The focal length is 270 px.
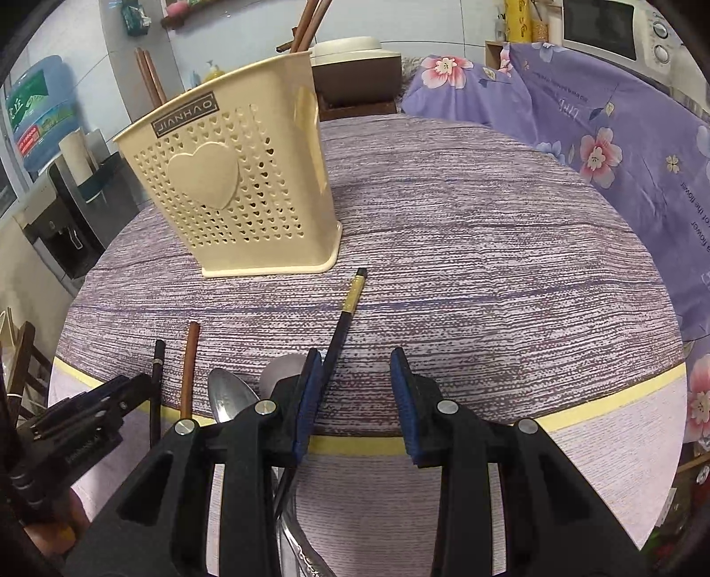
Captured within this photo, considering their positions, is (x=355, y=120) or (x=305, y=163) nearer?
(x=305, y=163)

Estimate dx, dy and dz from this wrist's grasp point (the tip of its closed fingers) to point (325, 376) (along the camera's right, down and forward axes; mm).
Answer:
(-19, 16, 23)

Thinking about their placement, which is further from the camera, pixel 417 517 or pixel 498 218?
pixel 498 218

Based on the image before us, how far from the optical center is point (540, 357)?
0.136m

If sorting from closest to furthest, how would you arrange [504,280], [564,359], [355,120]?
[564,359], [504,280], [355,120]

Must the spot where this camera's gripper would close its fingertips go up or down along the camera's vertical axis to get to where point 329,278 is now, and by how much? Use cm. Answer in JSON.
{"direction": "up", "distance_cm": 4.2}

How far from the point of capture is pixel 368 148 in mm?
348

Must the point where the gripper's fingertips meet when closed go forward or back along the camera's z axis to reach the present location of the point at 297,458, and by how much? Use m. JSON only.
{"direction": "back", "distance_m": 0.066}

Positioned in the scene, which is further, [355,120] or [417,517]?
[355,120]

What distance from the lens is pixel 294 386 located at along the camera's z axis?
0.305 feet

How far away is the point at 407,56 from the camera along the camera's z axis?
771mm

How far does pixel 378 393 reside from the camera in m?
0.144

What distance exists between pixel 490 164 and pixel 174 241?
15.83 inches

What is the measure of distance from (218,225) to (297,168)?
0.085 m

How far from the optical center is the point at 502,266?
0.609ft

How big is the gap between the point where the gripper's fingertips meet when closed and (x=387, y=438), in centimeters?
4.6

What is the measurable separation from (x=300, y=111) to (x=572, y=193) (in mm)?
305

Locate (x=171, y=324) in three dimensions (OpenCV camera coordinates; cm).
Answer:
(-16.0, 3.3, 19.8)

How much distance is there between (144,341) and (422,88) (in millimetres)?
735

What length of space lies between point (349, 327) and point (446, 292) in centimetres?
7.0

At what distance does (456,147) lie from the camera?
31.5 centimetres

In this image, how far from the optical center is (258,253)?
20.1 cm

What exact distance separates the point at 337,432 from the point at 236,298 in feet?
0.434

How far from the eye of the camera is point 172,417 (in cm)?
14.4

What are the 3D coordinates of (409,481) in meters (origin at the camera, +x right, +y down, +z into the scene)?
(0.027, 0.098, 0.110)

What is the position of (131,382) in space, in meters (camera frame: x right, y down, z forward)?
(-0.154, 0.065, 0.131)

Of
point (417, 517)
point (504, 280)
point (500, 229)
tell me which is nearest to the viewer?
point (417, 517)
